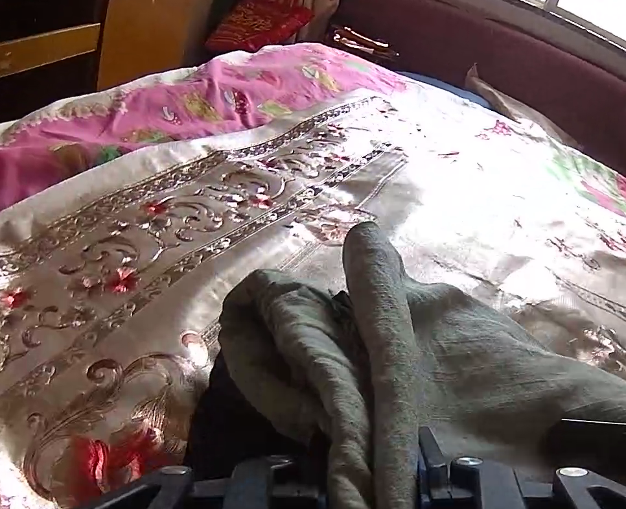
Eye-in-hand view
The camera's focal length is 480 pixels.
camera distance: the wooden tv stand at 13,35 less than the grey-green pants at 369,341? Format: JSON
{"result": false}
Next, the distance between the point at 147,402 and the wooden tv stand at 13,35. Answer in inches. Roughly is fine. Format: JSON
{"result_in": 38}
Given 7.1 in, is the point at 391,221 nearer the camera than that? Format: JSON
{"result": false}
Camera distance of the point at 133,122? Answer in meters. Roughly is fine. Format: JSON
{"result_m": 0.54}
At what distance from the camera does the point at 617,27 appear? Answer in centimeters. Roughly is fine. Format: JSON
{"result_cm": 186}
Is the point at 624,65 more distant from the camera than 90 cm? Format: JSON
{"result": true}
